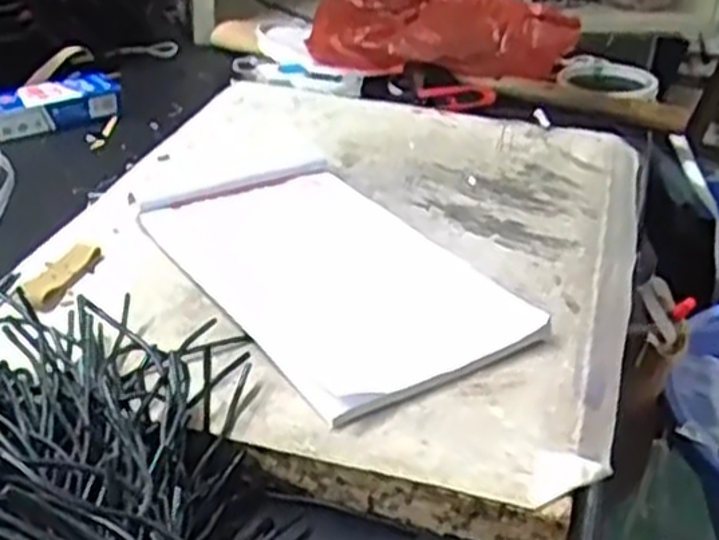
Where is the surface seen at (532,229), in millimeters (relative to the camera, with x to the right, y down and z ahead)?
(102, -24, 553)

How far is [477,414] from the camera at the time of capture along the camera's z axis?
405 mm

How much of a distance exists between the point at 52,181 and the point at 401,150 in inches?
9.56

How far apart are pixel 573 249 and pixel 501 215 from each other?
0.054 meters

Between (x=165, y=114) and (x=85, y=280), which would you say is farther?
(x=165, y=114)

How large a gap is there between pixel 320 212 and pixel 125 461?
266mm

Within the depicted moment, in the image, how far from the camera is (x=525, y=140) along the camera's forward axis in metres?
0.667

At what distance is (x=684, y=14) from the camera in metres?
1.085

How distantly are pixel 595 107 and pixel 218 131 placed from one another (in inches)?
13.08

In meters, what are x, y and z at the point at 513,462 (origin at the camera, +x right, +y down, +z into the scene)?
(0.063, 0.079, 0.382)

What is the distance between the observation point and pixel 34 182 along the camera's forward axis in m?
0.627

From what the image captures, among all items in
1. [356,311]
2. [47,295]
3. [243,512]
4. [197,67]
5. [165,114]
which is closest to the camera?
[243,512]

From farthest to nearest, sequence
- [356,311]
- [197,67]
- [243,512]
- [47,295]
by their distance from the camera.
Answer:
[197,67] → [356,311] → [47,295] → [243,512]

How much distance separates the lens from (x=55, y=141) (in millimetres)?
691

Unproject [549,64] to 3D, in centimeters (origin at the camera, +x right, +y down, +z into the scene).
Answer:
(18.1, -19.5, 88.7)

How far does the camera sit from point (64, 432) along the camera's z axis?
0.351 metres

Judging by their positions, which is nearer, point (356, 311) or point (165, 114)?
point (356, 311)

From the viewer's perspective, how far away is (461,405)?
1.340ft

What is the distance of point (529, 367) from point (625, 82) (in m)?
0.491

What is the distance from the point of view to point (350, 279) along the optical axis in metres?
0.569

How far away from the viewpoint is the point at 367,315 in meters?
0.562

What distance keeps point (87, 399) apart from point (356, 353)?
9.02 inches

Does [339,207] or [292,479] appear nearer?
[292,479]
